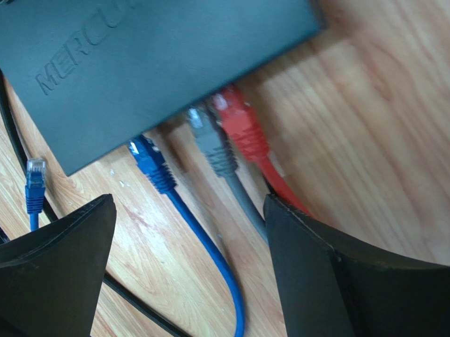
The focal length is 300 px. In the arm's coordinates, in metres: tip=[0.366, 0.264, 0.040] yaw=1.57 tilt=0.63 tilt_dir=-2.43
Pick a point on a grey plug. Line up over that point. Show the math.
Grey plug: at (209, 141)
Spot straight below the gripper: (206, 182)
Offset right in the picture ≈ 0.009 m
Offset up in the picture ≈ 0.032 m
Picture right, in the arm's axes = (cos(yaw), sin(yaw)) = (cos(1.57), sin(1.57)) = (0.001, 1.000)
Picture up, in the arm's axes = (-sin(yaw), cos(yaw)) = (-1.000, 0.001)
Move = offset right · picture right + offset up · picture up = 0.009 · (0.001, 1.000) + 0.032 · (-1.000, 0.001) = (-0.032, 0.009) m
Goal = tip + move = (0.366, 0.264) + (-0.032, 0.009) = (0.334, 0.273) m
Length of the move = √((-0.032)² + 0.009²) = 0.033 m
Lined up before moving (within 0.02 m)? 0.033 ≥ 0.02, so no
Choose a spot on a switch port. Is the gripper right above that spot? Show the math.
Switch port: at (139, 135)
Spot straight below the gripper: (206, 182)
Offset right in the picture ≈ -0.030 m
Offset up in the picture ≈ 0.029 m
Picture right, in the arm's axes = (cos(yaw), sin(yaw)) = (cos(1.57), sin(1.57)) = (0.001, 1.000)
Picture up, in the arm's axes = (-sin(yaw), cos(yaw)) = (-1.000, 0.001)
Move = offset right · picture right + offset up · picture up = -0.030 · (0.001, 1.000) + 0.029 · (-1.000, 0.001) = (-0.029, -0.030) m
Goal = tip + move = (0.366, 0.264) + (-0.029, -0.030) = (0.337, 0.234) m
Length of the move = √((-0.029)² + (-0.030)²) = 0.042 m
Lined up (within 0.02 m)? 0.042 ≥ 0.02, so no
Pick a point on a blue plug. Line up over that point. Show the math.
Blue plug: at (151, 161)
Spot straight below the gripper: (206, 182)
Offset right in the picture ≈ -0.024 m
Offset up in the picture ≈ 0.015 m
Picture right, in the arm's axes = (cos(yaw), sin(yaw)) = (cos(1.57), sin(1.57)) = (0.001, 1.000)
Picture up, in the arm's axes = (-sin(yaw), cos(yaw)) = (-1.000, 0.001)
Move = offset right · picture right + offset up · picture up = -0.024 · (0.001, 1.000) + 0.015 · (-1.000, 0.001) = (-0.015, -0.024) m
Goal = tip + move = (0.366, 0.264) + (-0.015, -0.024) = (0.351, 0.240) m
Length of the move = √((-0.015)² + (-0.024)²) = 0.028 m
Lined up before moving (within 0.02 m)? 0.028 ≥ 0.02, so no
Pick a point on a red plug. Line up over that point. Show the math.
Red plug: at (240, 126)
Spot straight below the gripper: (206, 182)
Offset right in the picture ≈ 0.025 m
Offset up in the picture ≈ 0.041 m
Picture right, in the arm's axes = (cos(yaw), sin(yaw)) = (cos(1.57), sin(1.57)) = (0.001, 1.000)
Picture up, in the arm's axes = (-sin(yaw), cos(yaw)) = (-1.000, 0.001)
Move = offset right · picture right + offset up · picture up = 0.025 · (0.001, 1.000) + 0.041 · (-1.000, 0.001) = (-0.041, 0.025) m
Goal = tip + move = (0.366, 0.264) + (-0.041, 0.025) = (0.325, 0.289) m
Length of the move = √((-0.041)² + 0.025²) = 0.048 m
Lined up before moving (within 0.02 m)? 0.048 ≥ 0.02, so no
